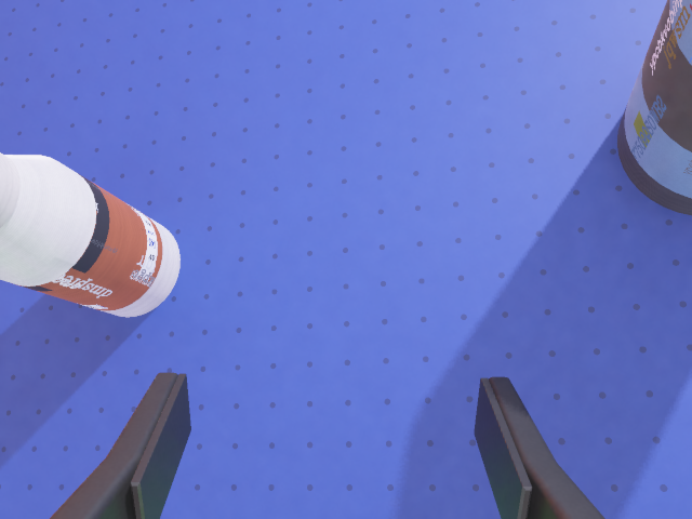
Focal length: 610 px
> In terms of distance from the camera, does the bottle at x=80, y=240 exceed the spot at pixel x=97, y=342? True or false?
false
> whats closer to the camera the spot at pixel x=677, y=480 or the spot at pixel x=110, y=81
the spot at pixel x=677, y=480
> Measure how far the bottle at x=80, y=240 and the spot at pixel x=35, y=271 are from each other. (Unit: mm)
17 millimetres
> I want the one farther from the camera, the spot at pixel x=547, y=174 or the spot at pixel x=35, y=271.
the spot at pixel x=547, y=174
> how far away is the spot at pixel x=31, y=389 from the camera in this shot
(Unit: mm)
265 millimetres
> Say the depth of the spot at pixel x=254, y=501. (Unit: mm)
230 millimetres
